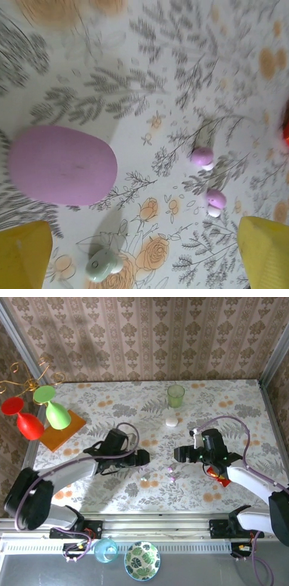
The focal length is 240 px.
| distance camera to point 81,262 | 15.6 cm |
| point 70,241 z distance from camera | 15.1 cm |
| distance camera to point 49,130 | 11.8 cm |
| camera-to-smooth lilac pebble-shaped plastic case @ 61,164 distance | 11.9 cm |
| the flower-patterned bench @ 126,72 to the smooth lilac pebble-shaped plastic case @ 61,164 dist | 8.8 cm |
